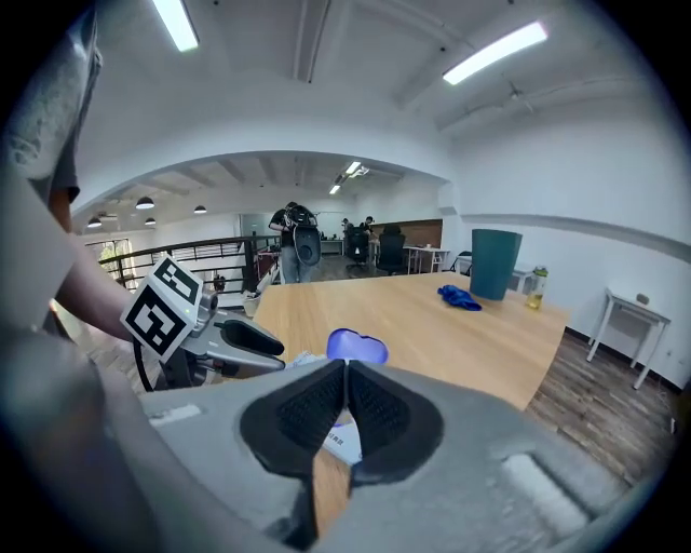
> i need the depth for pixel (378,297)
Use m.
The depth is 0.607 meters.
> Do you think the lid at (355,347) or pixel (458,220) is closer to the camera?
Closer: the lid at (355,347)
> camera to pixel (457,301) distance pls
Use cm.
About 50.8 centimeters.
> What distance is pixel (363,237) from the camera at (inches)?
Looks like 162.1 inches.
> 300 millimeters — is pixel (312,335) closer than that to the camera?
nope
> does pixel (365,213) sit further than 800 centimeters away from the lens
nope
